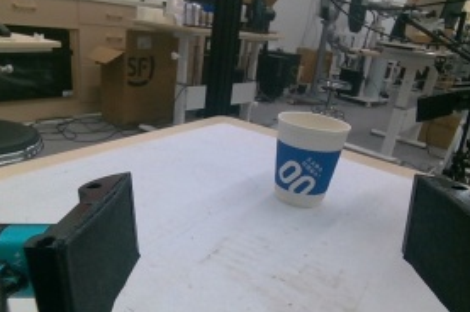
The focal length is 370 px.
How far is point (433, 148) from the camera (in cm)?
318.4
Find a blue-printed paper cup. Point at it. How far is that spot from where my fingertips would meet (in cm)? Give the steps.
Where the fingertips would meet: at (269, 215), depth ≈ 11.4 cm
Blue-printed paper cup: at (311, 133), depth ≈ 36.8 cm
Ahead = object depth − fingertip depth = 36.8 − 11.4 = 25.4 cm
Right of the fingertips ≈ 6.4 cm
Down from the fingertips ≈ -6.5 cm
Distance = √(ahead² + right² + down²) = √(25.4² + 6.4² + (-6.5)²) = 27.0 cm
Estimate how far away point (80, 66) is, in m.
2.655
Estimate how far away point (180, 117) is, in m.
2.359
